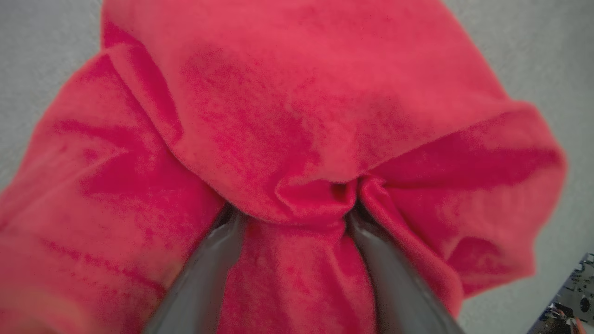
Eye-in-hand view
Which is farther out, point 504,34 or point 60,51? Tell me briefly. point 504,34
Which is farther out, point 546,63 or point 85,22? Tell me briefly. point 546,63
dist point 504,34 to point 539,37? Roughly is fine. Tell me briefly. Close to 31 millimetres.
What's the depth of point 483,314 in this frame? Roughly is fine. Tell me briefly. 131 millimetres or so.
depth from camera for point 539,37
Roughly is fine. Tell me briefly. Approximately 144 millimetres.
